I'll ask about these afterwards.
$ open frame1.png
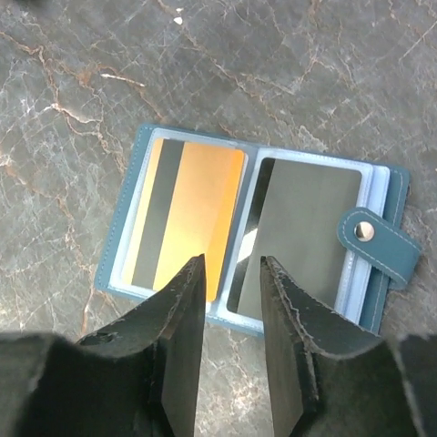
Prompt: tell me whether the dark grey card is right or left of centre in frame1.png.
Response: right

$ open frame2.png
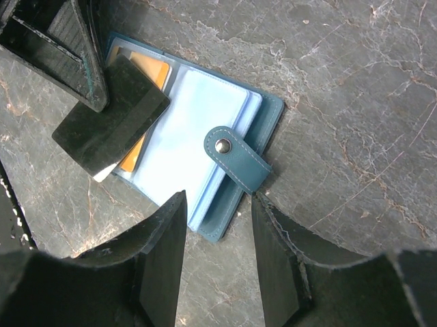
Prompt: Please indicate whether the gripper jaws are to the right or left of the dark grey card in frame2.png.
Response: right

